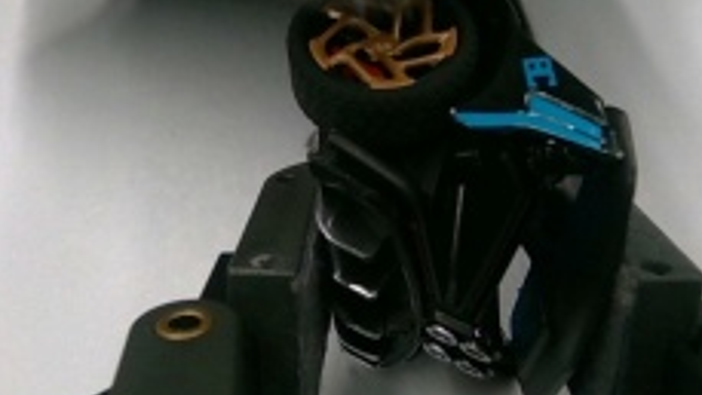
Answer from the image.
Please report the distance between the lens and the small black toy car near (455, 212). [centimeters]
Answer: 8.1 centimeters.
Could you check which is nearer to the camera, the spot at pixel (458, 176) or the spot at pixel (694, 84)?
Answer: The spot at pixel (458, 176).
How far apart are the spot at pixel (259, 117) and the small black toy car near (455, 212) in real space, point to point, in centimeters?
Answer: 8.5 centimeters.
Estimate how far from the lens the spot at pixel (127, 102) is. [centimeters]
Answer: 16.0 centimeters.
